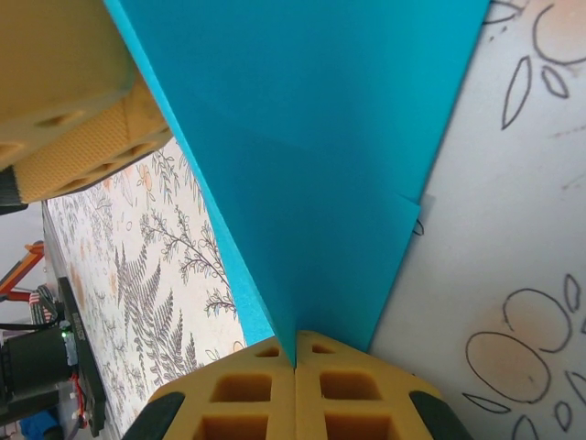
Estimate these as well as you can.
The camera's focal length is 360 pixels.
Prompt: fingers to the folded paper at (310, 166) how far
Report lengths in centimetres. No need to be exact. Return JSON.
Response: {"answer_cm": 5}

